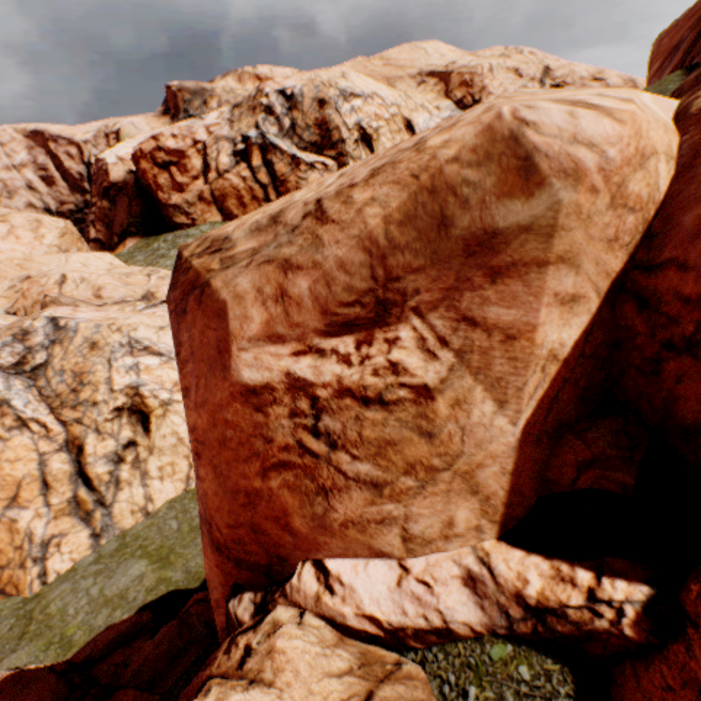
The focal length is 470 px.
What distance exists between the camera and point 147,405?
16.5 metres

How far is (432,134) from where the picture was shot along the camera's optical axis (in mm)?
2953

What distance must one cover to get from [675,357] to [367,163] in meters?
2.24

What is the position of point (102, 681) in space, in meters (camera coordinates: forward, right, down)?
(9.40, -5.26, 7.01)

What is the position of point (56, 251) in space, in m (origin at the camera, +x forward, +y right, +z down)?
(44.42, -29.47, -9.90)

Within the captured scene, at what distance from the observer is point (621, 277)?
9.83 feet

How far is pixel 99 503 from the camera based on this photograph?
596 inches

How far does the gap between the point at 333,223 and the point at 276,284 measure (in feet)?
1.68

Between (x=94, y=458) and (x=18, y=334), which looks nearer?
(x=94, y=458)

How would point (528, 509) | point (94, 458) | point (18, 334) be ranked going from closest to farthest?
point (528, 509)
point (94, 458)
point (18, 334)

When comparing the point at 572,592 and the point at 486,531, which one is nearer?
the point at 572,592

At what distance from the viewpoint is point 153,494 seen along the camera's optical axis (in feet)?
52.9

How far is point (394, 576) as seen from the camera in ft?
9.32

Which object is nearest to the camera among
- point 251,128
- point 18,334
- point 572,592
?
point 572,592

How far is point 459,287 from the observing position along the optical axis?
288cm

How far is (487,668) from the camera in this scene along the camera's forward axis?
8.30 feet

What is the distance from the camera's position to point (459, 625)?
265cm

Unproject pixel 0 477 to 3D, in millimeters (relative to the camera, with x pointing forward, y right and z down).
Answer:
(14278, -11423, 4136)

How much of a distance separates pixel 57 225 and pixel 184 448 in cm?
4015

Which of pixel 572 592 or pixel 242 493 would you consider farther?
pixel 242 493

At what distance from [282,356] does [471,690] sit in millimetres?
2101

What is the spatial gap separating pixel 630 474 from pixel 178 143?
6069 cm

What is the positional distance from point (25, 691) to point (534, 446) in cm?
1191
